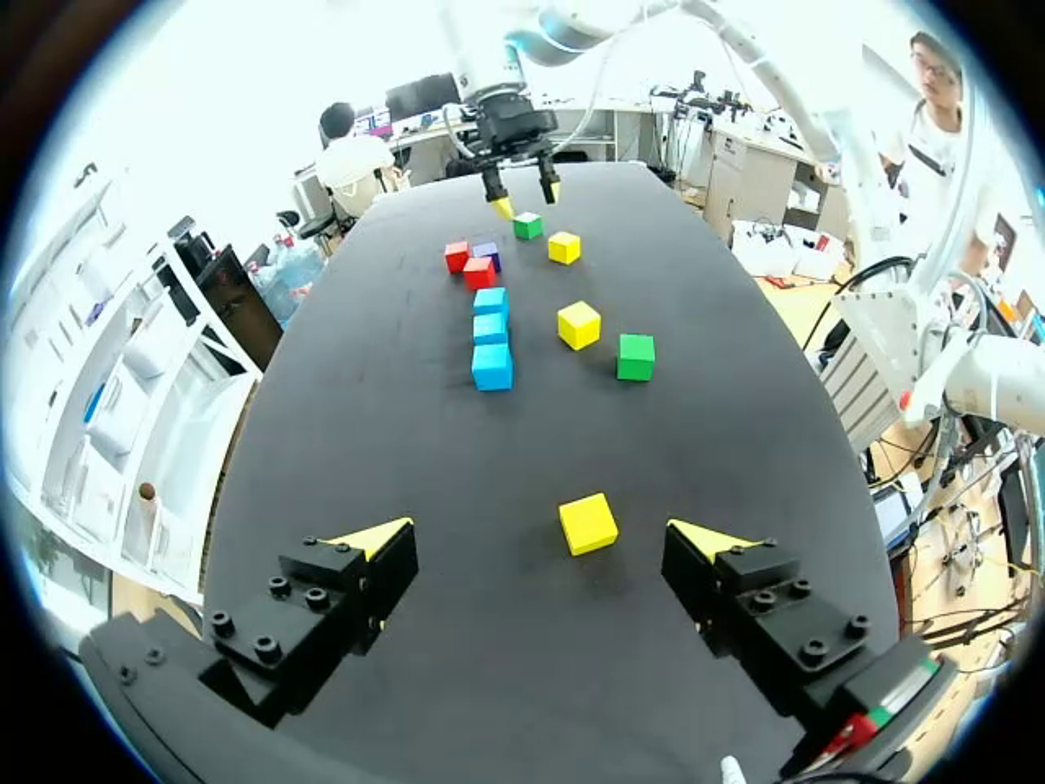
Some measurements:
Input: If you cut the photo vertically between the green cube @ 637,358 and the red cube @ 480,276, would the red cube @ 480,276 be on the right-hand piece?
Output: no
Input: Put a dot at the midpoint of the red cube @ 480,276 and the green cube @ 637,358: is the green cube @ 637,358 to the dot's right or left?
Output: right
